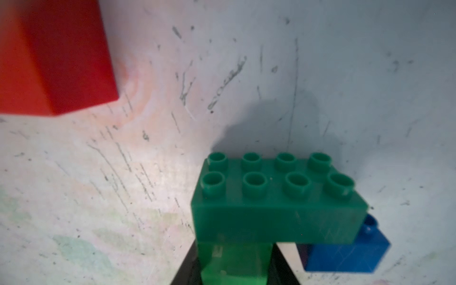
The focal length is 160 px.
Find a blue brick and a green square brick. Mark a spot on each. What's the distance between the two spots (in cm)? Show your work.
Blue brick: pixel (358, 256), depth: about 7.5 cm
Green square brick: pixel (285, 198), depth: about 6.1 cm
Offset across the image: about 5.0 cm
Depth offset = 7.5 - 6.1 = 1.4 cm
Total distance = sqrt(offset across the image^2 + depth offset^2) = sqrt(5.0^2 + 1.4^2) = 5.2 cm
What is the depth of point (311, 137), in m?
0.086
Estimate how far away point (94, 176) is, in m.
0.097
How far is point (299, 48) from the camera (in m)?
0.070
